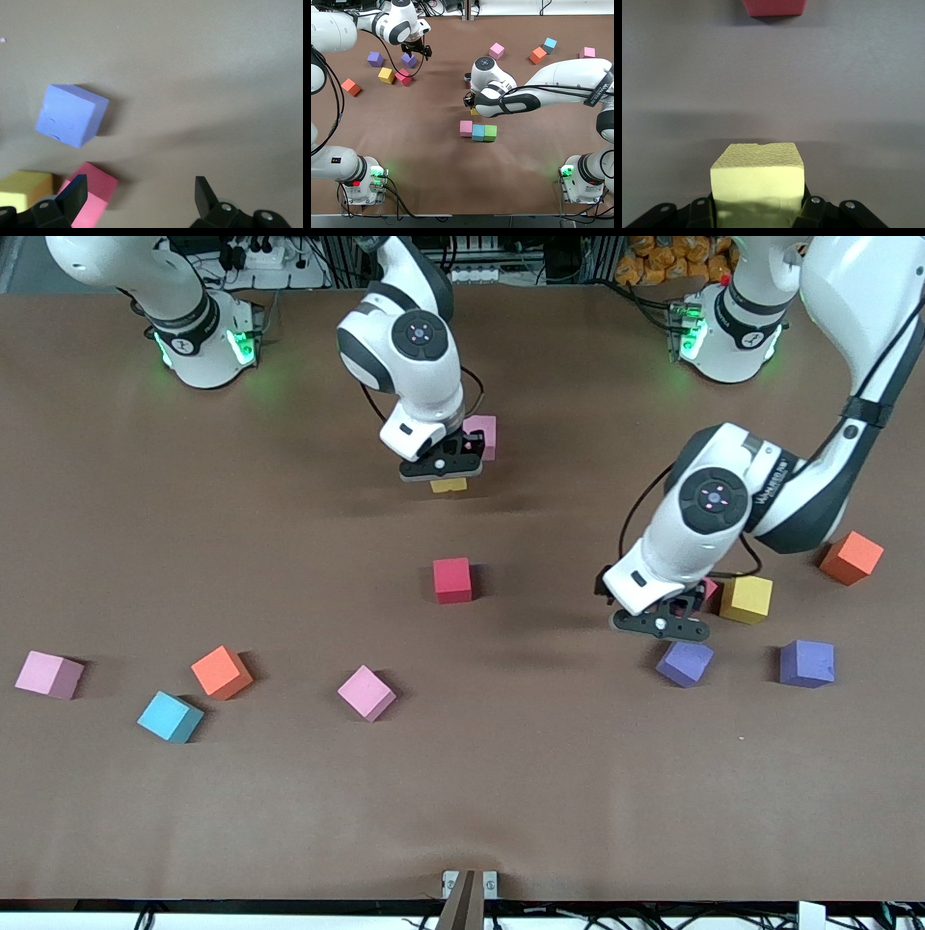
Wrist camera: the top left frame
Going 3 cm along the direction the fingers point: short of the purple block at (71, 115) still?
Yes

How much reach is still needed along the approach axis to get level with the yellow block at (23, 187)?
Approximately 3.2 in.

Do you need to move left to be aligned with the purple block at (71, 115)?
Yes

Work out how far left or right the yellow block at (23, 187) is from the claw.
6.6 in to the left or so.

